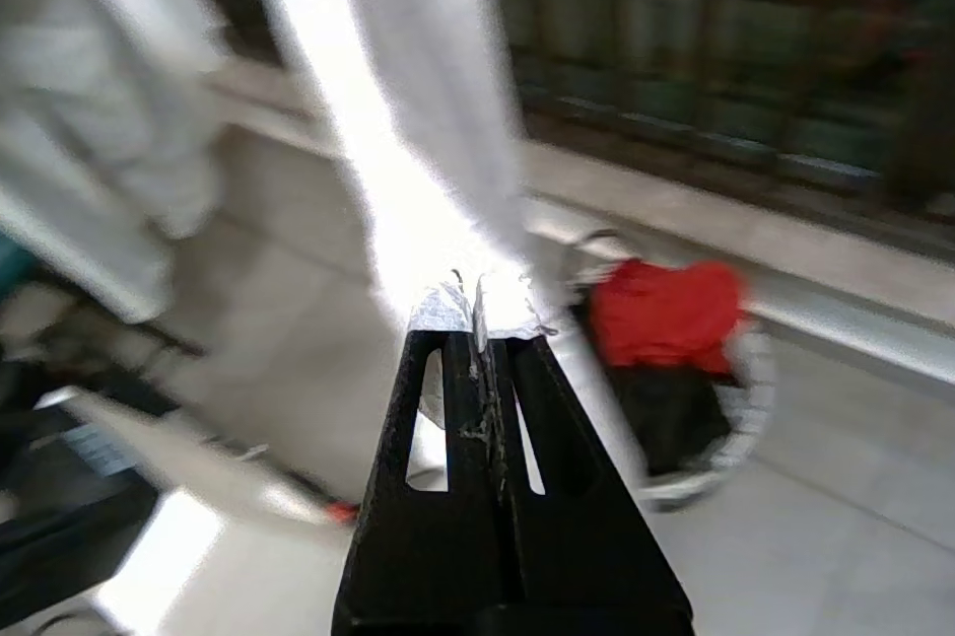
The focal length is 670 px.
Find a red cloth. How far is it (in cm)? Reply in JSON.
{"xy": [666, 311], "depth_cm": 92.9}
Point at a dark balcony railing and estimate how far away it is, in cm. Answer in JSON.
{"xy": [823, 81], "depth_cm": 83.9}
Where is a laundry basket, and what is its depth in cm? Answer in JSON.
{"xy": [675, 489], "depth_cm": 84.0}
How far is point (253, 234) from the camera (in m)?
1.83
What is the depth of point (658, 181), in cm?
111.1
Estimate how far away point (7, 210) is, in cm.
96.3
